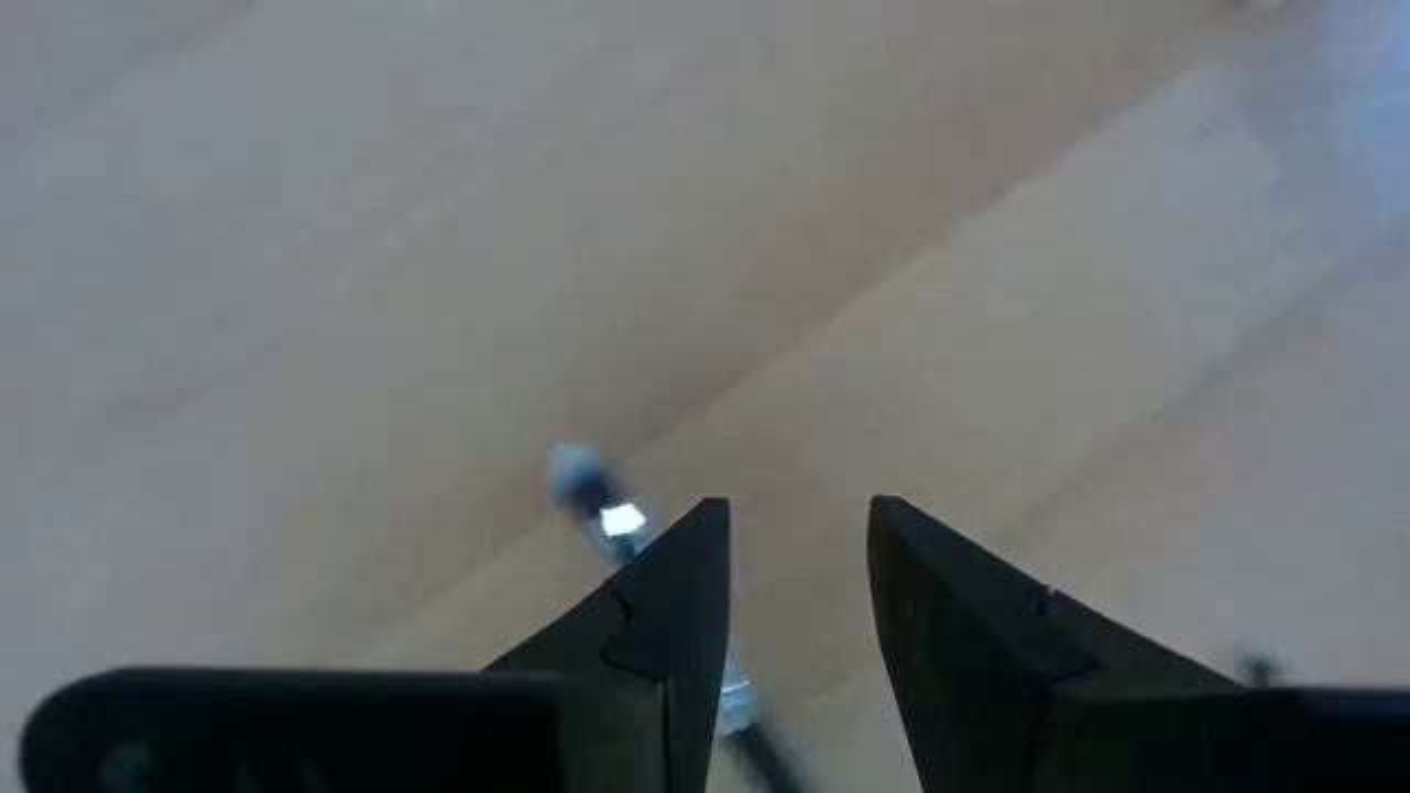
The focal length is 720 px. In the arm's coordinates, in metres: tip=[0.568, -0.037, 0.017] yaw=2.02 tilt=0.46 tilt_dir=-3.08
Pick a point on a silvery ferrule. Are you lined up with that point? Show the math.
Silvery ferrule: at (624, 520)
Where the gripper would land: (762, 523)
Error right in the picture ~ -0.023 m
Error up in the picture ~ 0.001 m
Picture right, in the arm's axes = (cos(yaw), sin(yaw)) = (cos(2.02), sin(2.02)) = (-0.434, 0.901)
Picture up, in the arm's axes = (-sin(yaw), cos(yaw)) = (-0.901, -0.434)
Move = error right * picture right + error up * picture up = -0.023 * (-0.434, 0.901) + 0.001 * (-0.901, -0.434) = (0.009, -0.021) m
Target = tip + move = (0.568, -0.037) + (0.009, -0.021) = (0.577, -0.058) m
Distance to move = sqrt(0.009**2 + (-0.021)**2) = 0.023 m
Lined up (within 0.02 m)? 0.023 >= 0.02, so no
